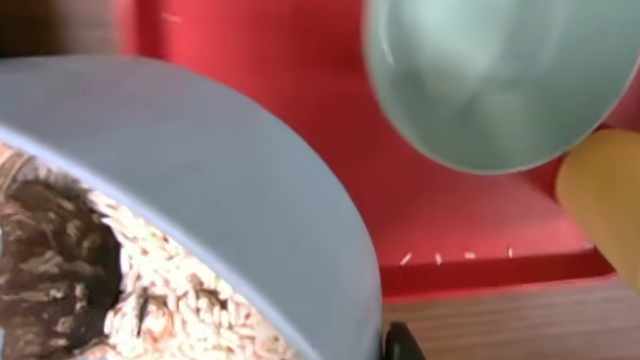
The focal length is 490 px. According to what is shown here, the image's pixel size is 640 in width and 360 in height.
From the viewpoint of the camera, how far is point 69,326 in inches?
5.00

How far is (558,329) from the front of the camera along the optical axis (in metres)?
0.311

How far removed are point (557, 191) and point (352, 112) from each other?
12.8 centimetres

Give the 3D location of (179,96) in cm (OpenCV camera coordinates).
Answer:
(-2.5, -1.5, 9.0)

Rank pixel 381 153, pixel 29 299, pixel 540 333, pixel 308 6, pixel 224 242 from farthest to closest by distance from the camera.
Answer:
pixel 540 333 → pixel 381 153 → pixel 308 6 → pixel 29 299 → pixel 224 242

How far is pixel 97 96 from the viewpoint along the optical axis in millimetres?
79

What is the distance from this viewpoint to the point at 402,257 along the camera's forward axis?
0.874 feet

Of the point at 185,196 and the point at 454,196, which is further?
the point at 454,196

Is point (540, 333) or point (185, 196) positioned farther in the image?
point (540, 333)

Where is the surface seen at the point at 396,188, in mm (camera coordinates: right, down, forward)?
(40, 5, 249)

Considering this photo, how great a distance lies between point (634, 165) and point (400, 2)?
129 mm

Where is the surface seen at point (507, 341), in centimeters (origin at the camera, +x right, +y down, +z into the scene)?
(12.5, 10.7, 30.9)

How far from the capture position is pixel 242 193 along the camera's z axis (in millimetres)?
77

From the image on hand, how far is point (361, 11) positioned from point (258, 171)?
0.147 meters

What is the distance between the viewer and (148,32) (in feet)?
0.659

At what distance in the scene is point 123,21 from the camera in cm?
18.8

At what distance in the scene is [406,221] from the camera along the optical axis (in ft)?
0.846

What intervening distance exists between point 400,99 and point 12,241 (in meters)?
0.143

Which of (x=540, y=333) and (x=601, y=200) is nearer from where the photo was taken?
(x=601, y=200)

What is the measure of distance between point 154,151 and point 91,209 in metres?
0.061

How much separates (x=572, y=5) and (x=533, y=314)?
0.640 feet

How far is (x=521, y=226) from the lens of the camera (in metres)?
0.269

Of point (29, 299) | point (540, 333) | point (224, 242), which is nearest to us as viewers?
point (224, 242)
